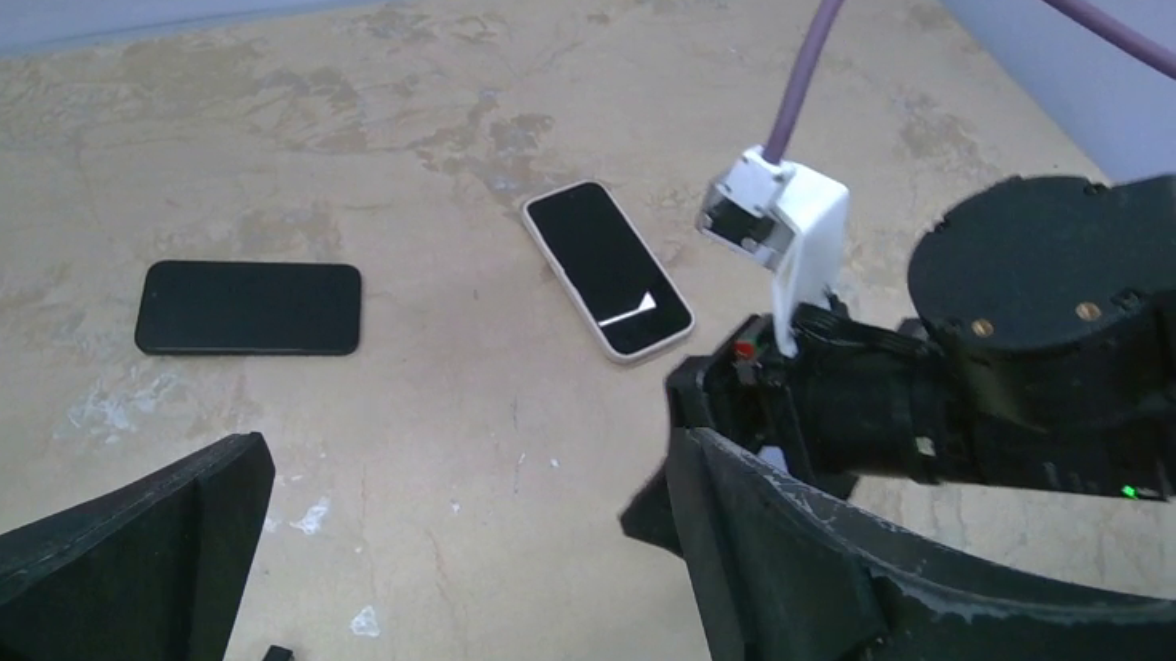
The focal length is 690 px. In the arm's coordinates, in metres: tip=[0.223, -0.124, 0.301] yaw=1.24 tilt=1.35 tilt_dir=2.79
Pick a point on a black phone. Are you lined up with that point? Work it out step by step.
Black phone: pixel (248, 308)
Going straight down, the gripper lands at: (438, 619)
Error right in the picture ≈ -0.141 m
Error up in the picture ≈ 0.195 m
Picture right, in the arm's axes = (cos(yaw), sin(yaw)) = (cos(1.24), sin(1.24)) = (0.325, 0.946)
Picture up, in the arm's axes = (-sin(yaw), cos(yaw)) = (-0.946, 0.325)
Move = error right · picture right + error up · picture up = -0.141 · (0.325, 0.946) + 0.195 · (-0.946, 0.325) = (-0.230, -0.070) m
New position = tip + move = (0.223, -0.124) + (-0.230, -0.070) = (-0.007, -0.194) m
Length of the move = √((-0.230)² + (-0.070)²) = 0.240 m
Lined up (within 0.02 m)? 0.240 ≥ 0.02, so no
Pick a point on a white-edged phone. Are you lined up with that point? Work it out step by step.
White-edged phone: pixel (608, 269)
Going straight down, the gripper lands at: (438, 619)
Error right in the picture ≈ 0.115 m
Error up in the picture ≈ 0.244 m
Picture right, in the arm's axes = (cos(yaw), sin(yaw)) = (cos(1.24), sin(1.24)) = (0.325, 0.946)
Picture up, in the arm's axes = (-sin(yaw), cos(yaw)) = (-0.946, 0.325)
Move = error right · picture right + error up · picture up = 0.115 · (0.325, 0.946) + 0.244 · (-0.946, 0.325) = (-0.193, 0.188) m
New position = tip + move = (0.223, -0.124) + (-0.193, 0.188) = (0.030, 0.064) m
Length of the move = √((-0.193)² + 0.188²) = 0.269 m
Lined up (within 0.02 m)? 0.269 ≥ 0.02, so no
